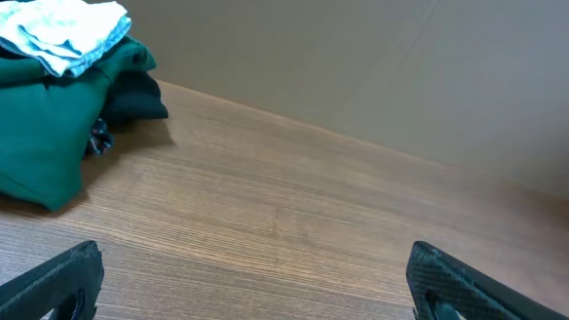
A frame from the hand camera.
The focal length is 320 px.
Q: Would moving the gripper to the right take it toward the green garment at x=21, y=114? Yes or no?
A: No
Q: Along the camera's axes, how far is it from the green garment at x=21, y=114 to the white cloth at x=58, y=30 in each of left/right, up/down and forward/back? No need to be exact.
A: 1 centimeter right, 9 centimeters up, 4 centimeters forward
